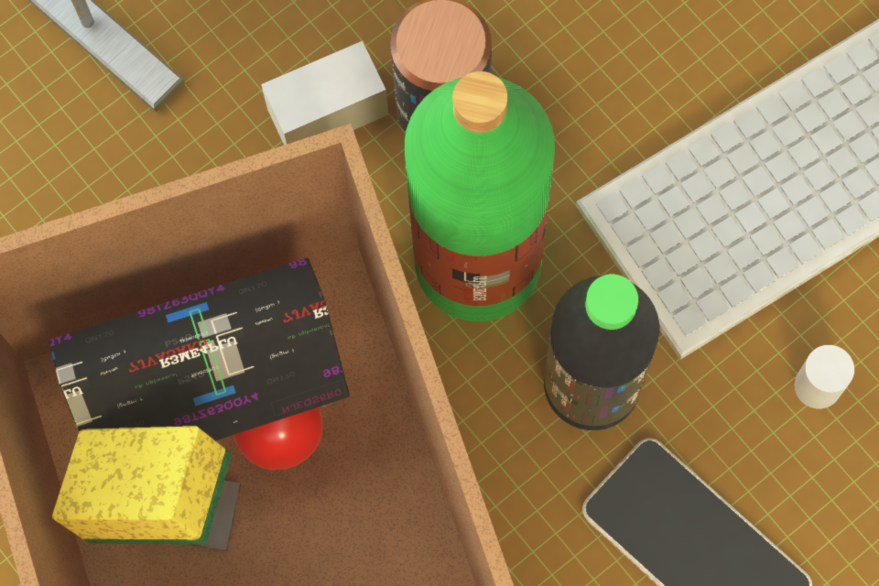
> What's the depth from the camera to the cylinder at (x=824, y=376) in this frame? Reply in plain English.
It's 138 cm away.
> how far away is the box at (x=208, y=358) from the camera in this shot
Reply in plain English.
The box at (x=208, y=358) sits about 130 cm away.
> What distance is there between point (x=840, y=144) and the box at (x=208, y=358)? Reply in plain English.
I'd say 47 cm.
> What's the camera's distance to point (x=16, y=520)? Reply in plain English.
119 cm.
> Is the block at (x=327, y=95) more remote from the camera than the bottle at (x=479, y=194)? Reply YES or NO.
YES
